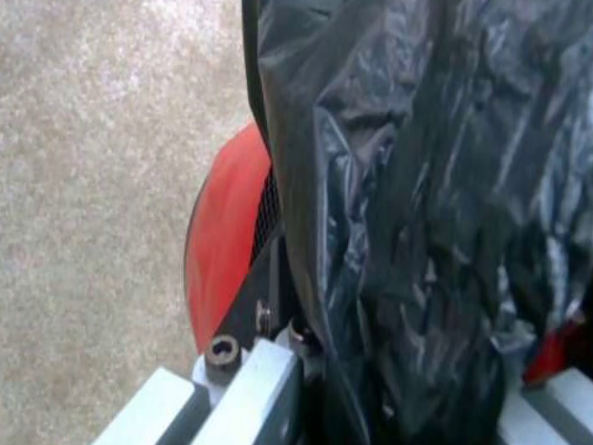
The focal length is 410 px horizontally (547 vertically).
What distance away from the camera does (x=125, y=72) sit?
50.2 cm

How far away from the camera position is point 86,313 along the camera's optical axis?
0.383m

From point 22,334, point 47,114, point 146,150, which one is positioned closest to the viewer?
point 22,334

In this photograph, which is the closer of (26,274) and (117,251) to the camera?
(26,274)

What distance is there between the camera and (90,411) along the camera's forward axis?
0.361 m

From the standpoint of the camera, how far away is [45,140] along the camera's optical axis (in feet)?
1.334

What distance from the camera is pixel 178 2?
60.9cm

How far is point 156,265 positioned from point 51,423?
0.500ft

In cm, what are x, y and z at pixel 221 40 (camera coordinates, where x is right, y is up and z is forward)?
(-12.0, 21.7, 65.0)

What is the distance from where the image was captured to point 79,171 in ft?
1.383

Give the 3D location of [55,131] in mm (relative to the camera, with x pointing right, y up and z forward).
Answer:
(-248, 71, 417)

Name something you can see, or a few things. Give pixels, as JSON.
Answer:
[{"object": "black liner", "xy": [430, 177]}]

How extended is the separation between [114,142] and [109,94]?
4.8cm

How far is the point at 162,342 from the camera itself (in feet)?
1.404

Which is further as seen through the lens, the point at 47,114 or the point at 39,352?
the point at 47,114

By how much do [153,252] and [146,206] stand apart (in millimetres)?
42

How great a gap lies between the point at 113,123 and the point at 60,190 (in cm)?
9.3

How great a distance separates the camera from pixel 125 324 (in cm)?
40.5
